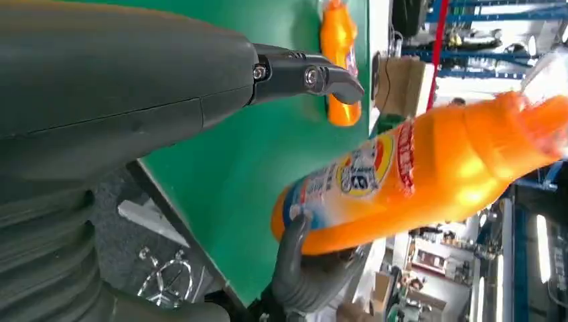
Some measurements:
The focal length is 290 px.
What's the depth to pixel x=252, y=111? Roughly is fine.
about 44 cm
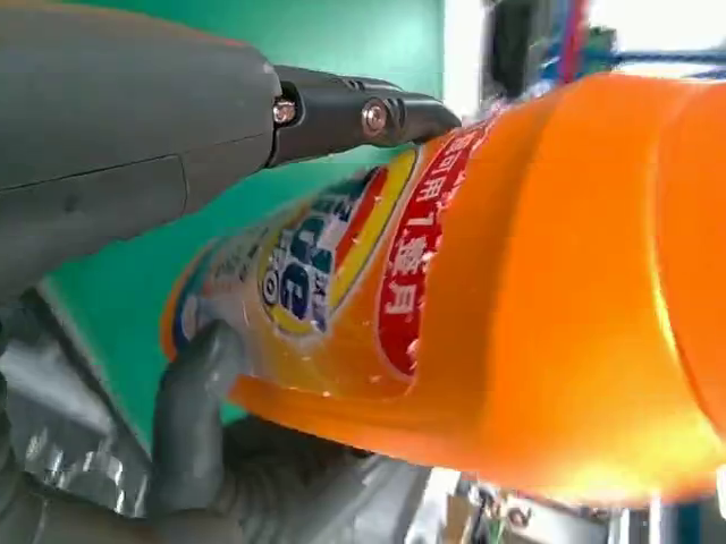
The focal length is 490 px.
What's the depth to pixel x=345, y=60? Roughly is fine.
about 56 cm
